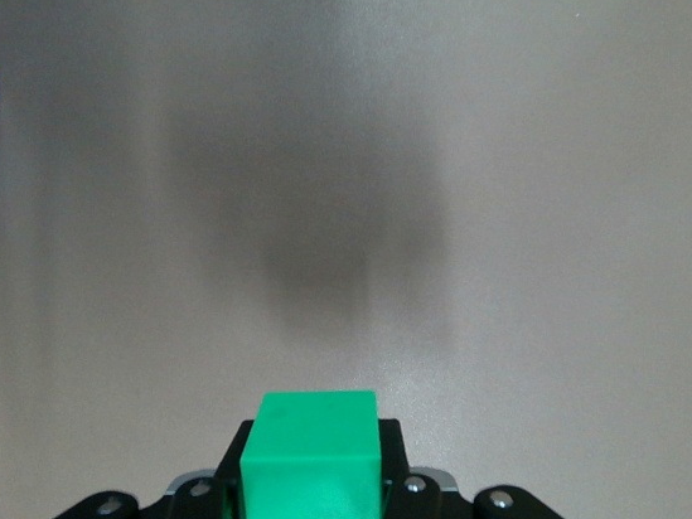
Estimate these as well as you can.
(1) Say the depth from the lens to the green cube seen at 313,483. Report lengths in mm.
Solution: 117
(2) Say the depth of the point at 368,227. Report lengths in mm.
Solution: 247
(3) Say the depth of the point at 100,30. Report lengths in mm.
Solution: 253
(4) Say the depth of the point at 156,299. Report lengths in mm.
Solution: 254
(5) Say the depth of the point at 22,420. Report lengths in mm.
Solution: 260
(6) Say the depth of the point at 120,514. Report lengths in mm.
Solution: 105
